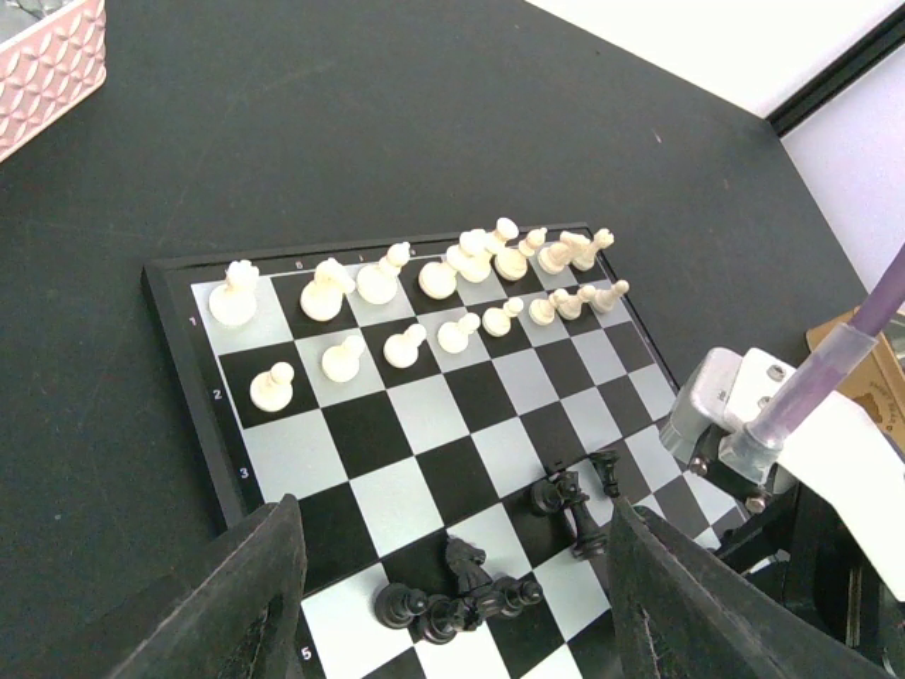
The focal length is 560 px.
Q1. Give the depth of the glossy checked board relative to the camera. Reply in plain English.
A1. Roughly 23 cm.

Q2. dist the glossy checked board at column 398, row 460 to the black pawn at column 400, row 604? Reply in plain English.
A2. Just about 6 cm.

